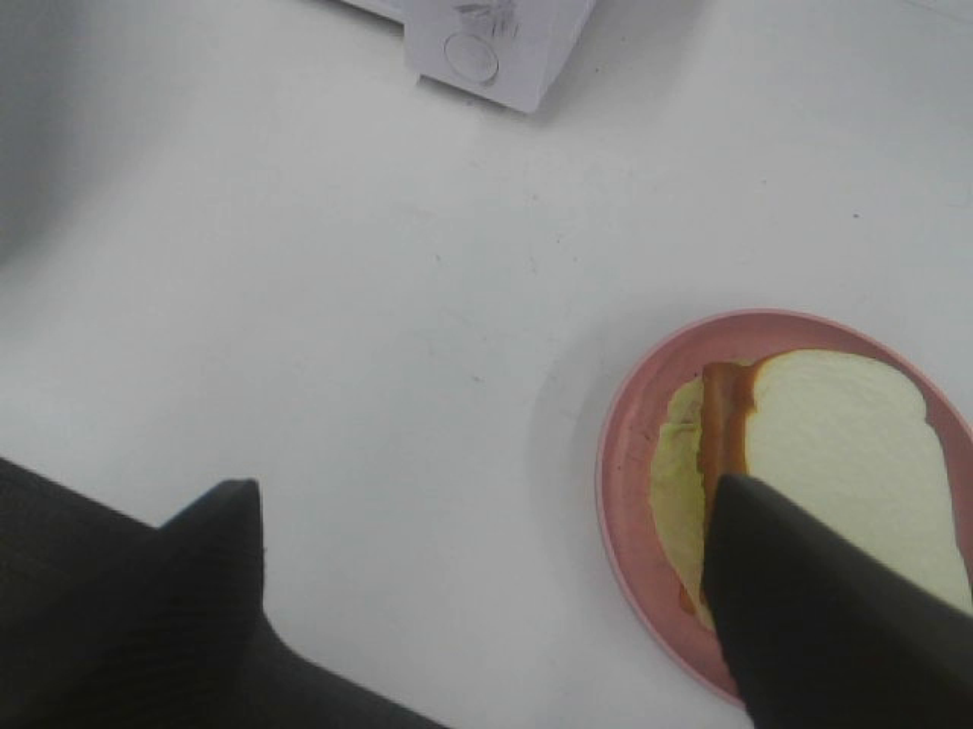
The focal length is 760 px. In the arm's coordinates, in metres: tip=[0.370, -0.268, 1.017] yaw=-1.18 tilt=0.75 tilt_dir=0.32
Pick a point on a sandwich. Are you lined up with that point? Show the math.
Sandwich: at (829, 473)
Where the gripper would land if lowered vertically: (431, 606)
Error right in the image ≈ 0.185 m
Error up in the image ≈ 0.059 m
Image right, in the arm's axes = (cos(yaw), sin(yaw)) = (cos(-1.18), sin(-1.18)) = (0.381, -0.925)
Image up, in the arm's axes = (-sin(yaw), cos(yaw)) = (0.925, 0.381)
Move = error right × image right + error up × image up = 0.185 × (0.381, -0.925) + 0.059 × (0.925, 0.381) = (0.125, -0.149) m
Goal = tip + move = (0.370, -0.268) + (0.125, -0.149) = (0.495, -0.417) m
Length of the move = √(0.125² + (-0.149)²) = 0.194 m
Lined up (within 0.02 m)? 0.194 ≥ 0.02, so no
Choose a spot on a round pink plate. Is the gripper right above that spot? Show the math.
Round pink plate: at (639, 454)
Where the gripper would land if lowered vertically: (431, 606)
Error right in the image ≈ 0.108 m
Error up in the image ≈ 0.076 m
Image right, in the arm's axes = (cos(yaw), sin(yaw)) = (cos(-1.18), sin(-1.18)) = (0.381, -0.925)
Image up, in the arm's axes = (-sin(yaw), cos(yaw)) = (0.925, 0.381)
Move = error right × image right + error up × image up = 0.108 × (0.381, -0.925) + 0.076 × (0.925, 0.381) = (0.111, -0.071) m
Goal = tip + move = (0.370, -0.268) + (0.111, -0.071) = (0.481, -0.339) m
Length of the move = √(0.111² + (-0.071)²) = 0.132 m
Lined up (within 0.02 m)? 0.132 ≥ 0.02, so no
